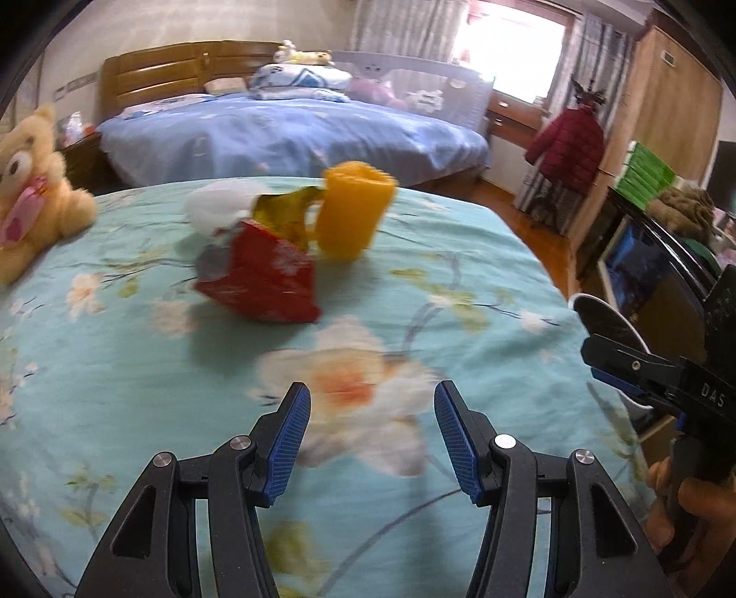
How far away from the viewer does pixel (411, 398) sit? 18.1 centimeters
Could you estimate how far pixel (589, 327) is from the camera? 38.9 centimeters
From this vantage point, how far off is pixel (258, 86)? 128.7 centimeters
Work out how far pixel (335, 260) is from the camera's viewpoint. 26.6 centimeters
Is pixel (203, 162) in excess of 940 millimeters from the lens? No
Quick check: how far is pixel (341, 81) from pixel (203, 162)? 152.3 centimeters
